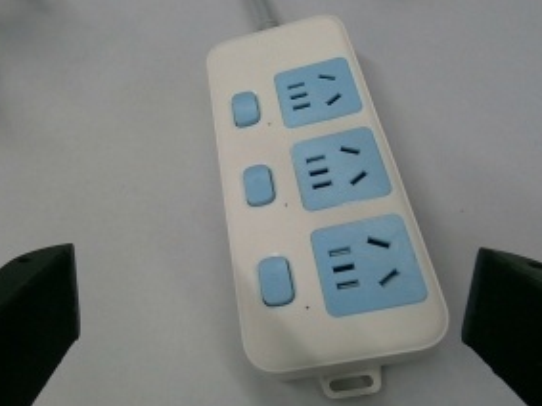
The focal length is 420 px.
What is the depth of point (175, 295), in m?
0.193
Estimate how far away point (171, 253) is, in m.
0.203
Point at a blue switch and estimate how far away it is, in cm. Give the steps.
Location: (274, 267)
Endpoints: (272, 257), (279, 306)
Size in the image = √((279 - 272)² + (306 - 257)²) = 49 px
Physical size ≈ 1.9 cm
Distance = focal length × physical size / size in the image = 420 × 1.9 / 49 = 16.3 cm
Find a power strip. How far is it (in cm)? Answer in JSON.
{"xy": [341, 301], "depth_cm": 14.5}
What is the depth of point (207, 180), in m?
0.216
